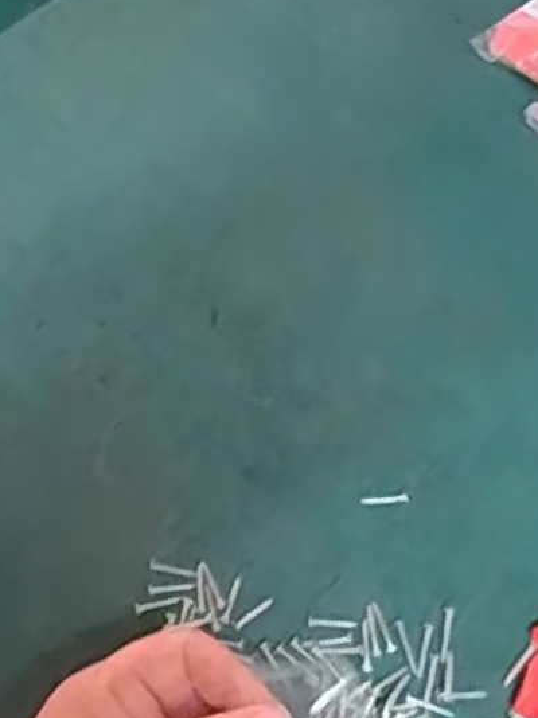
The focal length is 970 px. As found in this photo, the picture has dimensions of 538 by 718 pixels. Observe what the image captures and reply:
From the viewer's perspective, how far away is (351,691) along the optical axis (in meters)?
0.390

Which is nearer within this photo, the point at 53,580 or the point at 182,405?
the point at 53,580

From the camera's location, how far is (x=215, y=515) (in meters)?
0.426

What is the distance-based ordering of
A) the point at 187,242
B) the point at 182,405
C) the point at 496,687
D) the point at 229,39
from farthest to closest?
the point at 229,39 > the point at 187,242 > the point at 182,405 > the point at 496,687

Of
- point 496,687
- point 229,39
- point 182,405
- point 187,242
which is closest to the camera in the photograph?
point 496,687

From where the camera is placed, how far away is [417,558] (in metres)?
0.420

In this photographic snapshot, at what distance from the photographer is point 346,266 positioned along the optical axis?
0.500 m

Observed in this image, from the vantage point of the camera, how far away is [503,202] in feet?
1.726

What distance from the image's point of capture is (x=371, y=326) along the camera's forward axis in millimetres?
481

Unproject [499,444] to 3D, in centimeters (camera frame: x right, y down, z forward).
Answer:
(10.1, 3.7, 45.1)

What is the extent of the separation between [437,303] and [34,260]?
0.206 meters

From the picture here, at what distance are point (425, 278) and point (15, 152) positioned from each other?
0.777 ft

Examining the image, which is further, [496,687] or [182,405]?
[182,405]

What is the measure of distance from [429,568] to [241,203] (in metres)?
0.214

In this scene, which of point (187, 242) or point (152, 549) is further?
point (187, 242)

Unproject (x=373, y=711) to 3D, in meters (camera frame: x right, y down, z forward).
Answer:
(0.038, 0.132, 0.387)

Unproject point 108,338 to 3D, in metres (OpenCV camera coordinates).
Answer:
(-0.079, -0.010, 0.471)

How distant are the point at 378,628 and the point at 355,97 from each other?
0.312m

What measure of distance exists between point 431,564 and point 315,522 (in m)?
0.050

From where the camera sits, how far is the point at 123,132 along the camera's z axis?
0.543 metres

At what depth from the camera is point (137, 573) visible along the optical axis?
1.343 feet

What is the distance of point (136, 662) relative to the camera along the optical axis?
329mm

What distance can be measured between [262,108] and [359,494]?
24.6 cm
